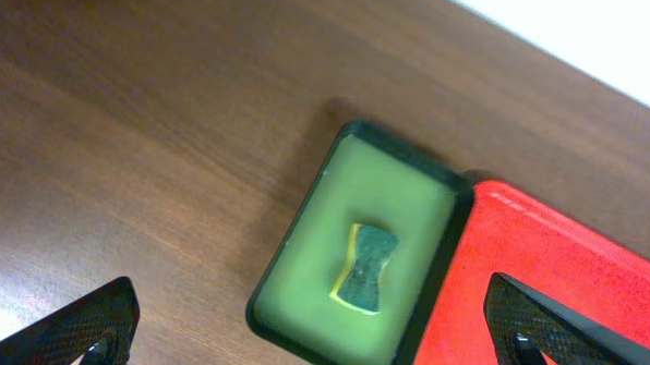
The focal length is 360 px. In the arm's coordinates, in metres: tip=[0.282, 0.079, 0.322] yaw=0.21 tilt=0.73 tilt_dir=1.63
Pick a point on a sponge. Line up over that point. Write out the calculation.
Sponge: at (354, 292)
Spot straight below the gripper: (274, 272)
Gap right in the picture: about 0.090 m
Gap up in the picture: about -0.021 m
Picture right, in the arm's axes = (cos(yaw), sin(yaw)) = (cos(0.21), sin(0.21)) = (0.978, 0.208)
Picture up, in the arm's axes = (-sin(yaw), cos(yaw)) = (-0.208, 0.978)
Move = gap right * picture right + gap up * picture up = 0.090 * (0.978, 0.208) + (-0.021) * (-0.208, 0.978) = (0.092, -0.002) m
Target = tip + move = (0.282, 0.079) + (0.092, -0.002) = (0.374, 0.077) m
Length of the move = sqrt(0.092^2 + (-0.002)^2) = 0.092 m
Lined up already (within 0.02 m)? 0.092 >= 0.02, so no
